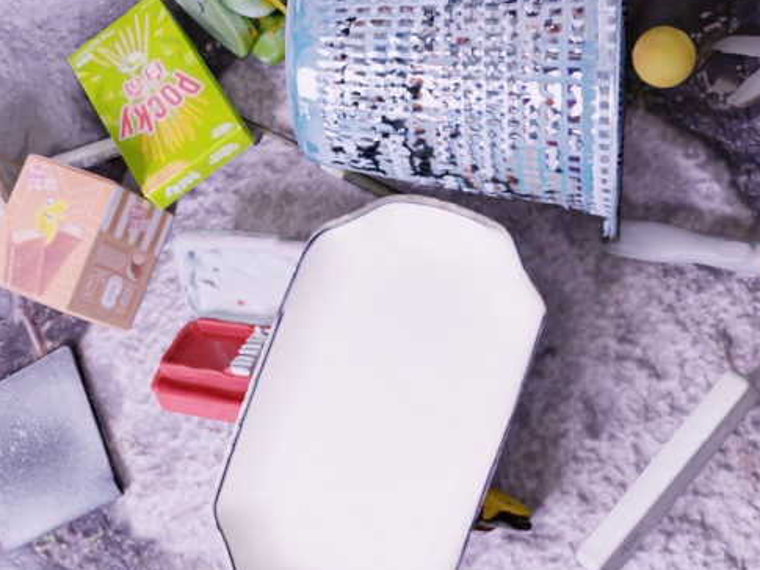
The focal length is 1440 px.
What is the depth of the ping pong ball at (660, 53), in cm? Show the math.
Edges: (631, 57), (697, 57)
Real size ≈ 4.3 cm
Apparent size = 697 − 631 = 66 px
Depth = focal length × real size ÷ apparent size = 1440 × 4.3 ÷ 66 = 93.8 cm
